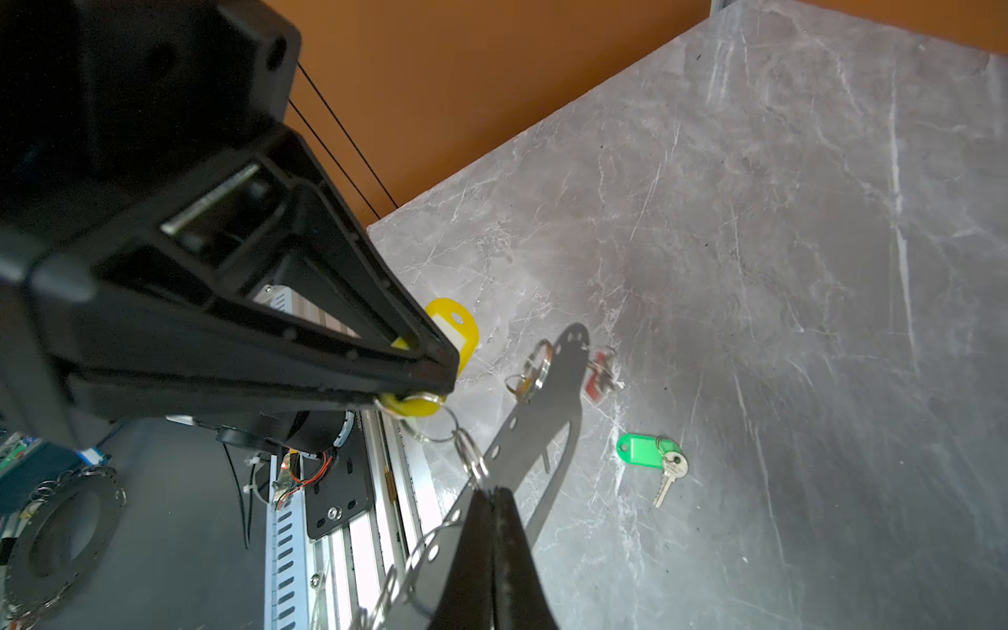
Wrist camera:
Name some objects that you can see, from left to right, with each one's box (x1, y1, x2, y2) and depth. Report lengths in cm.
red key tag: [585, 346, 624, 404], 33.1 cm
green key tag: [616, 434, 681, 469], 29.3 cm
silver key: [653, 451, 688, 507], 27.7 cm

